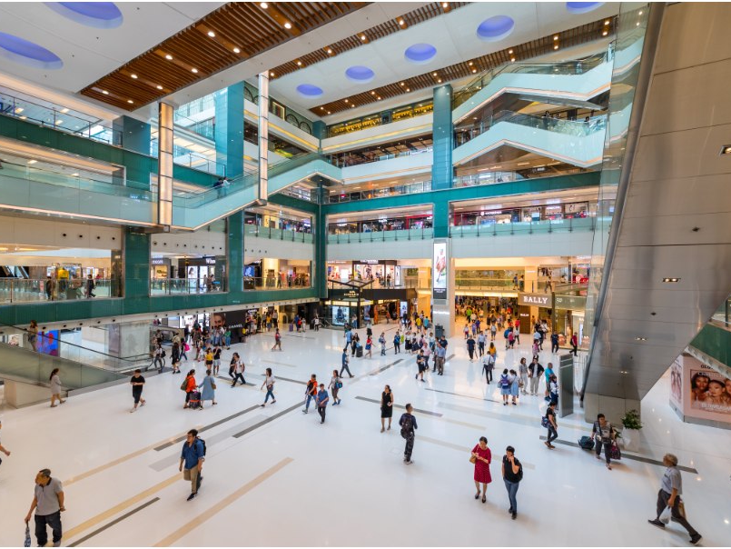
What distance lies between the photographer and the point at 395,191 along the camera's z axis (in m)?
25.2

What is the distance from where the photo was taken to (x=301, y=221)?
2728 centimetres

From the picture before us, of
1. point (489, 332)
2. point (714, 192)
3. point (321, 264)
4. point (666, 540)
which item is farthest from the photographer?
point (321, 264)

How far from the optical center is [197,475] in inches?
235

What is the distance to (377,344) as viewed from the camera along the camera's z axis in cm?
1855

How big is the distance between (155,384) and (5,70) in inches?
446

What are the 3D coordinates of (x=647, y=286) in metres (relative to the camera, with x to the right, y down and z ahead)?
(4.10, 0.18, 4.86)

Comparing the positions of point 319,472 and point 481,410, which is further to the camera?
point 481,410

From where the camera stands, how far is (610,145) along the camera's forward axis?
3925 mm

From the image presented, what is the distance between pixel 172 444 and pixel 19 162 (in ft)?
35.5

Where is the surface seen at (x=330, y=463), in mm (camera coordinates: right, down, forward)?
(-658, 3686, 6865)

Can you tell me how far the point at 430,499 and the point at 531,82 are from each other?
20054 millimetres

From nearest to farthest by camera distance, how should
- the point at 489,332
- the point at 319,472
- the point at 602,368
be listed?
the point at 319,472 < the point at 602,368 < the point at 489,332

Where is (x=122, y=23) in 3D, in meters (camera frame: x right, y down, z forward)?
(-6.15, -6.38, 9.16)

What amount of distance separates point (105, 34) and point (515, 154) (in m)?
19.7

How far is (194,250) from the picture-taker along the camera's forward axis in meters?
19.1

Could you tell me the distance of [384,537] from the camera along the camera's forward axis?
483 cm

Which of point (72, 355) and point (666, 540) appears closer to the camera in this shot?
point (666, 540)

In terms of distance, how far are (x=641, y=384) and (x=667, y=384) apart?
652cm

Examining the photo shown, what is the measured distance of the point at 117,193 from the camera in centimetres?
1372

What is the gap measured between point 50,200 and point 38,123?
14.1 feet

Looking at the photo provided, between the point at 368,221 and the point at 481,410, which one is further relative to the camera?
the point at 368,221

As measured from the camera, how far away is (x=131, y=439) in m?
8.14
